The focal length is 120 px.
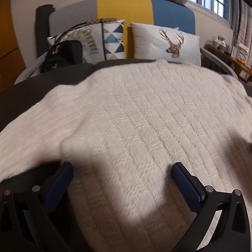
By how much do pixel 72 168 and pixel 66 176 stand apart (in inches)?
0.56

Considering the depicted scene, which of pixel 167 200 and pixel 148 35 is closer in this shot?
pixel 167 200

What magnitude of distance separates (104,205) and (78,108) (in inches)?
5.66

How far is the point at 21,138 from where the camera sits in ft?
0.449

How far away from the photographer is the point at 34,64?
0.483 m

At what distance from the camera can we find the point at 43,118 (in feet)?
0.531

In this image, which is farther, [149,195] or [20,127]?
[20,127]

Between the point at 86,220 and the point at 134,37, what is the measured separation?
0.859 meters

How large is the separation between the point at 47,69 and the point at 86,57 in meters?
0.276

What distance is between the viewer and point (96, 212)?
0.084 meters

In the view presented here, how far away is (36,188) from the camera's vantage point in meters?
0.057

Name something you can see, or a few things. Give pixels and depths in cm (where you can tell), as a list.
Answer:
- cream knitted sweater (143, 108)
- cluttered desk (235, 58)
- black bag (63, 54): 53.9 cm

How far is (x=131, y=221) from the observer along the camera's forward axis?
0.078 m

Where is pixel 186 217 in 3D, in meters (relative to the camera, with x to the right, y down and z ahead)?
(0.057, 0.081, 0.074)

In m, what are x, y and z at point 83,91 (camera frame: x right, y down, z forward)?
(-0.079, -0.065, 0.206)

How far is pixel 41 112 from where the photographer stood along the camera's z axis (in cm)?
17.1

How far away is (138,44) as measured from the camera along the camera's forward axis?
632 mm

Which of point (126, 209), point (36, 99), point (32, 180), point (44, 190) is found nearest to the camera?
point (44, 190)
